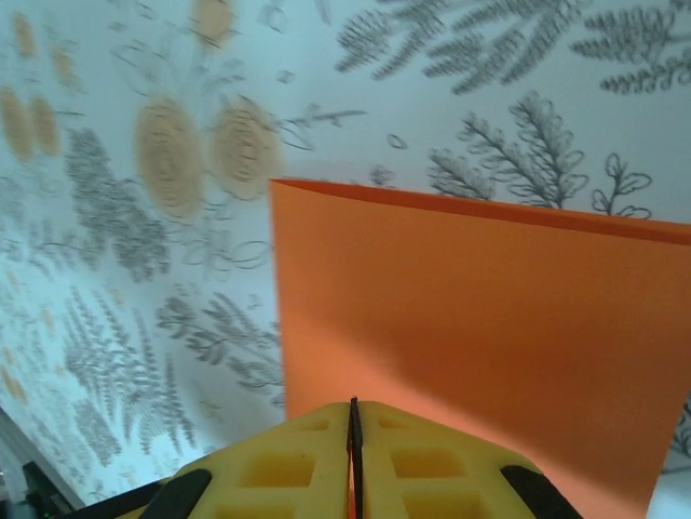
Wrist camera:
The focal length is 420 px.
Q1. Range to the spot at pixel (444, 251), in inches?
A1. 3.5 in.

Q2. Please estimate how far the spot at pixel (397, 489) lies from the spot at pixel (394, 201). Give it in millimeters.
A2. 59 mm.

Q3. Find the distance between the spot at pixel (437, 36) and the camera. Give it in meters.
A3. 0.081 m.

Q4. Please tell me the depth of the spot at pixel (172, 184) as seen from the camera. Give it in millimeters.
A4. 150 mm.

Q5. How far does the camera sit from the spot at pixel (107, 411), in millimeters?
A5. 263 mm.

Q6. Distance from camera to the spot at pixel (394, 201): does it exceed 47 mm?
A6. Yes.

